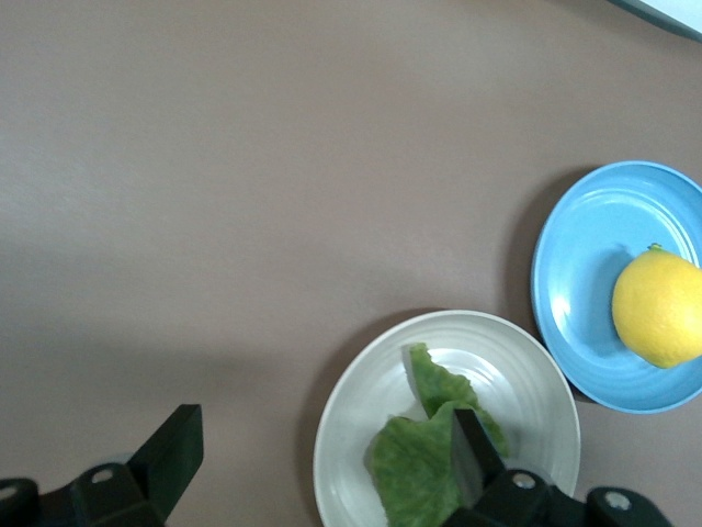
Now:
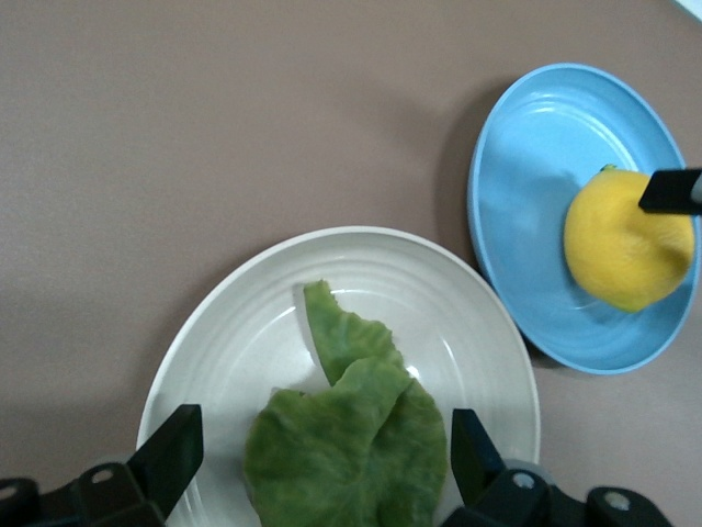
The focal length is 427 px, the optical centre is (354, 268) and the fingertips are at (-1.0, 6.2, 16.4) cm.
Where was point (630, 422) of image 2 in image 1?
[664, 449]
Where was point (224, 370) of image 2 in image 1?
[358, 403]
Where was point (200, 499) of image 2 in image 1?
[344, 483]
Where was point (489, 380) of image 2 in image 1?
[543, 413]
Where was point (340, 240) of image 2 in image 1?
[436, 319]
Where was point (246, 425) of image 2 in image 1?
[371, 438]
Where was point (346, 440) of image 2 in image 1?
[438, 453]
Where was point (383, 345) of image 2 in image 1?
[464, 390]
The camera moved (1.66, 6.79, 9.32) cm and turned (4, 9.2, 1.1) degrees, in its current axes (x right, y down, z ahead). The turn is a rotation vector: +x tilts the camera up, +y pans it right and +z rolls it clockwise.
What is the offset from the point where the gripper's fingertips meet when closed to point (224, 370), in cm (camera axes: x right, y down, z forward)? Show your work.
Match in image 1: (358, 403)
Lens distortion: small
With the camera's turn undone = (358, 403) rotated by (-4, -9.2, -1.1) degrees = (291, 439)
Disparity in y = 439 - 370 = 69 px
Pixels from centre = 439 - 268 = 171 px
Depth = (focal length * move down - pixels from centre * move ahead) / disparity = (427 * 6.79 - 171 * 9.32) / 69 = (2899.33 - 1593.72) / 69 = 1305.61 / 69 = 18.9 cm
Right of the camera = (x - centre x) * depth / focal length = (224 - 354) * 18.9 / 427 = -5.8 cm
Down from the camera = (y - centre y) * depth / focal length = (370 - 268) * 18.9 / 427 = 4.5 cm
Offset = (right, down, depth) - fingertips = (-5.8, 4.5, 18.9) - (-1.0, 6.2, 16.4) = (-4.8, -1.7, 2.5) cm
Between the fingers? no
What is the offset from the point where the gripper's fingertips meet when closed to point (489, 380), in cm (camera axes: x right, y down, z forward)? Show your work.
Match in image 1: (543, 413)
Lens distortion: small
With the camera's turn undone = (543, 413) rotated by (-4, -9.2, -1.1) degrees = (472, 435)
Disparity in y = 435 - 380 = 55 px
Pixels from centre = 435 - 268 = 167 px
Depth = (focal length * move down - pixels from centre * move ahead) / disparity = (427 * 6.79 - 167 * 9.32) / 55 = (2899.33 - 1556.44) / 55 = 1342.89 / 55 = 24.4 cm
Right of the camera = (x - centre x) * depth / focal length = (489 - 354) * 24.4 / 427 = 7.7 cm
Down from the camera = (y - centre y) * depth / focal length = (380 - 268) * 24.4 / 427 = 6.4 cm
Offset = (right, down, depth) - fingertips = (7.7, 6.4, 24.4) - (-1.0, 6.2, 16.4) = (8.7, 0.2, 8.0) cm
Between the fingers? no
